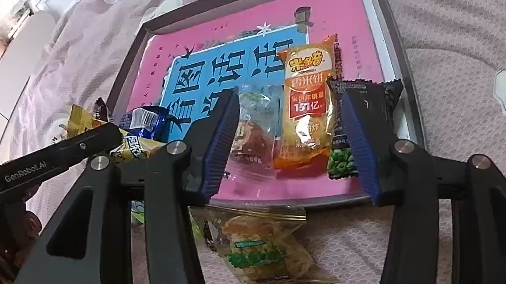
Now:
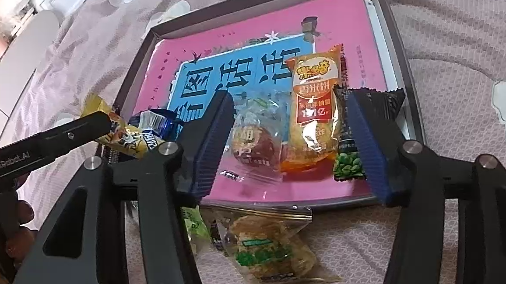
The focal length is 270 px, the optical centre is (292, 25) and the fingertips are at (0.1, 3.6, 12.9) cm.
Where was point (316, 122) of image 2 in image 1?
[309, 117]
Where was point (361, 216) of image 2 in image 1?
[359, 214]
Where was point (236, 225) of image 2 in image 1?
[228, 226]
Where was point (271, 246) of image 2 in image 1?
[264, 247]
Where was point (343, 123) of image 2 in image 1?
[337, 118]
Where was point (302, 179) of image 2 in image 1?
[297, 177]
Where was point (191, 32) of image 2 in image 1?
[183, 26]
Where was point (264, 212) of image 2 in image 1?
[257, 212]
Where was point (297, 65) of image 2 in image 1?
[290, 57]
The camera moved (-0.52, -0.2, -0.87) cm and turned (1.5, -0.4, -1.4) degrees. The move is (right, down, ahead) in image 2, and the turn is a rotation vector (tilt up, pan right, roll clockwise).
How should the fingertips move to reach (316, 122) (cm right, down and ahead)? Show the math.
In image 1: (309, 117)
Lens distortion: small
Without the rotation = (309, 117) rotated by (-1.5, 0.4, 1.4) degrees = (309, 125)
Shift in x = 309 - 316 = -7 px, too small to triangulate
Estimated depth ~ 17.0 cm
Right of the camera ~ 1.6 cm
Down from the camera ~ 6.5 cm
From the fingertips = (right, down, depth) - fingertips = (1.6, 6.5, 17.0) - (0.1, 3.6, 12.9) = (1.5, 2.9, 4.1) cm
If I closed now, would that point be between the fingertips? no
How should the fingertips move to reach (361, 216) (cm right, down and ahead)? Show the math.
In image 1: (359, 214)
Lens distortion: too large to triangulate
Estimated depth ~ 13.0 cm
Right of the camera ~ 4.2 cm
Down from the camera ~ 11.6 cm
From the fingertips = (right, down, depth) - fingertips = (4.2, 11.6, 13.0) - (0.1, 3.6, 12.9) = (4.1, 8.0, 0.1) cm
If I closed now, would that point be between the fingertips? no
